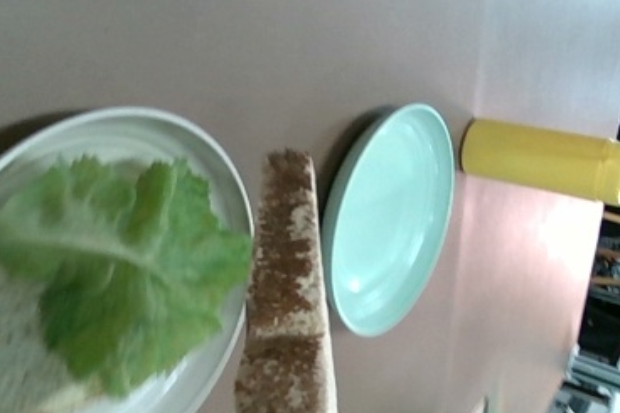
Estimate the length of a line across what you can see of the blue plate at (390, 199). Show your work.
Real size ~ 19.9 cm
Edges: (354, 331), (418, 106)
Size in the image = sqrt((418 - 354)**2 + (331 - 106)**2) = 234 px
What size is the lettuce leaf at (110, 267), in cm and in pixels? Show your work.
Real size ~ 10.0 cm
Edges: (43, 320), (207, 192)
Size in the image = sqrt((207 - 43)**2 + (320 - 192)**2) = 208 px
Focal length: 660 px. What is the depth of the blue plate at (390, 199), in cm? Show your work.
Distance = focal length * real size / size in the image = 660 * 19.9 / 234 = 56.1 cm
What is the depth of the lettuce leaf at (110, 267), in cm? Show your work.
Distance = focal length * real size / size in the image = 660 * 10.0 / 208 = 31.7 cm
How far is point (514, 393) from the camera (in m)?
1.17
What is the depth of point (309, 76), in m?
0.45
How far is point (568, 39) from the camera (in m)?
0.95
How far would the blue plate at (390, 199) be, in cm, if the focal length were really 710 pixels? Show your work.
Distance = focal length * real size / size in the image = 710 * 19.9 / 234 = 60.4 cm
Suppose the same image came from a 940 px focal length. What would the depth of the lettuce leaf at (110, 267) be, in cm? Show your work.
Distance = focal length * real size / size in the image = 940 * 10.0 / 208 = 45.2 cm
